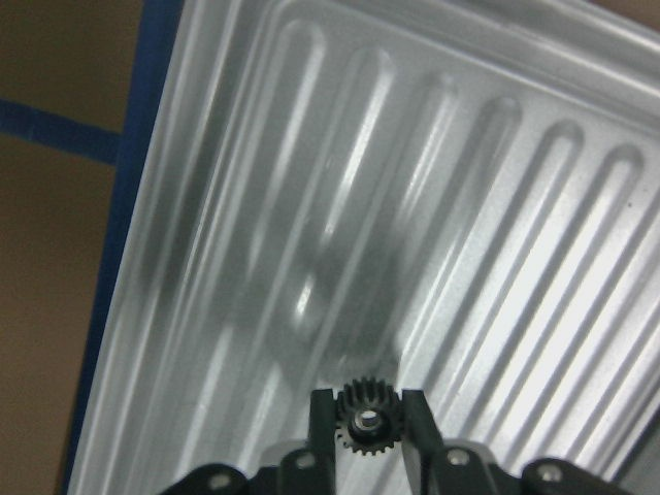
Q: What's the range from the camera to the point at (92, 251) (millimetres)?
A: about 153 millimetres
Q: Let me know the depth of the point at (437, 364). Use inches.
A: about 6.5 inches
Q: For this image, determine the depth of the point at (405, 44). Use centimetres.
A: about 13.4 centimetres
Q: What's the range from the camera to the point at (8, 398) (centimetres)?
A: about 16.8 centimetres
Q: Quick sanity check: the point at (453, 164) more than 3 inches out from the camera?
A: yes
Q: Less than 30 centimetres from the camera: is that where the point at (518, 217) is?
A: yes
